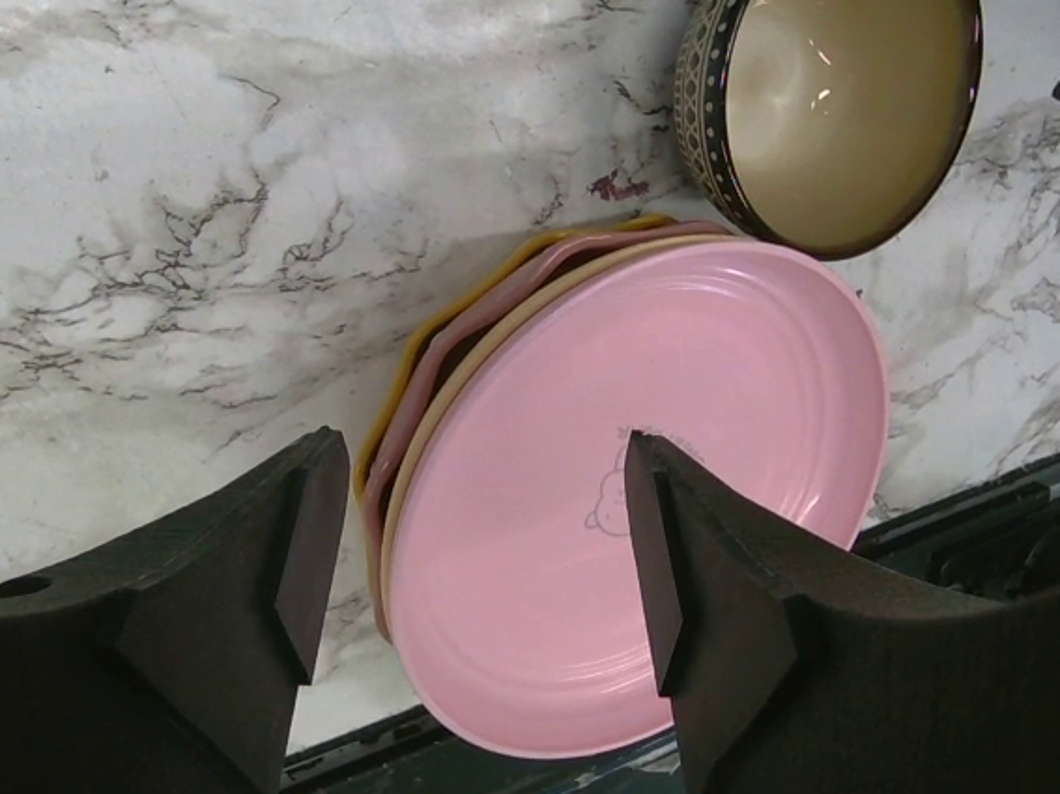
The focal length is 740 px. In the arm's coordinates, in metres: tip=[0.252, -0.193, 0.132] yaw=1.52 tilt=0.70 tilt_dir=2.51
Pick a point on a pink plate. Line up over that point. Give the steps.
Pink plate: pixel (733, 350)
Going straight down, the gripper lands at: (353, 320)
Offset right in the image ~ 0.121 m
Offset up in the image ~ -0.012 m
Image right, in the arm's axes = (cos(yaw), sin(yaw)) = (cos(1.52), sin(1.52)) = (0.051, 0.999)
Image up, in the arm's axes = (-sin(yaw), cos(yaw)) = (-0.999, 0.051)
Move = offset right * image right + offset up * image up = 0.121 * (0.051, 0.999) + (-0.012) * (-0.999, 0.051) = (0.018, 0.120) m
Target = tip + move = (0.252, -0.193) + (0.018, 0.120) = (0.270, -0.073) m
Length of the move = sqrt(0.018**2 + 0.120**2) = 0.121 m
Already lined up (within 0.02 m)? 0.121 >= 0.02, so no
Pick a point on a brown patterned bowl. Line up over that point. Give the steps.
Brown patterned bowl: pixel (825, 77)
Going straight down, the gripper lands at: (353, 320)
Offset right in the image ~ 0.182 m
Offset up in the image ~ 0.082 m
Image right, in the arm's axes = (cos(yaw), sin(yaw)) = (cos(1.52), sin(1.52)) = (0.051, 0.999)
Image up, in the arm's axes = (-sin(yaw), cos(yaw)) = (-0.999, 0.051)
Move = offset right * image right + offset up * image up = 0.182 * (0.051, 0.999) + 0.082 * (-0.999, 0.051) = (-0.073, 0.186) m
Target = tip + move = (0.252, -0.193) + (-0.073, 0.186) = (0.179, -0.007) m
Length of the move = sqrt((-0.073)**2 + 0.186**2) = 0.200 m
Already lined up (within 0.02 m)? 0.200 >= 0.02, so no
